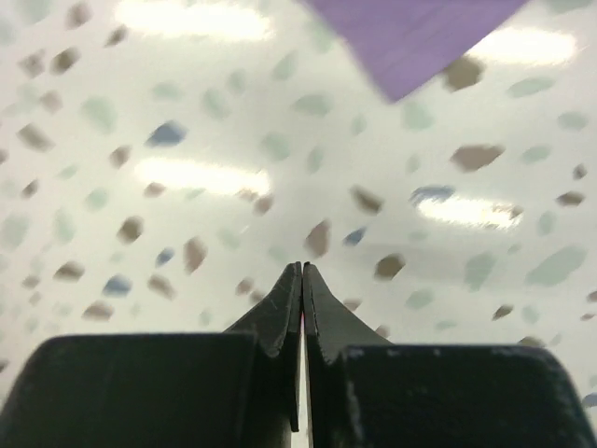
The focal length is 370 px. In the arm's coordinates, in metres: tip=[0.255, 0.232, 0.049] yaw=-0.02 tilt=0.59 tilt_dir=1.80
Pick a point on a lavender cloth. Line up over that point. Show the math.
Lavender cloth: pixel (405, 41)
Going straight down, the gripper lands at: (317, 238)
Gap right in the image ≈ 0.038 m
Gap up in the image ≈ 0.092 m
Image right, in the arm's axes = (cos(yaw), sin(yaw)) = (cos(-0.02), sin(-0.02)) = (1.000, -0.020)
Image up, in the arm's axes = (-sin(yaw), cos(yaw)) = (0.020, 1.000)
Move = gap right × image right + gap up × image up = 0.038 × (1.000, -0.020) + 0.092 × (0.020, 1.000) = (0.040, 0.091) m
Goal = tip + move = (0.255, 0.232) + (0.040, 0.091) = (0.295, 0.323) m
Distance to move = √(0.040² + 0.091²) = 0.099 m
Lined up already (within 0.02 m)? 0.099 ≥ 0.02, so no
